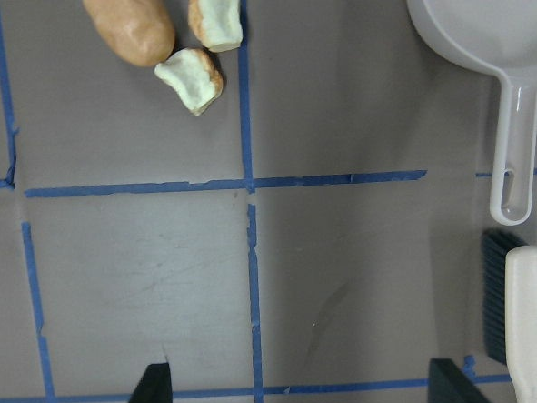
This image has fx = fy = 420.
Estimate how far the brush sits to the left or right of the gripper tips.
right: 226 millimetres
What's the range from the camera to the brush?
about 404 millimetres
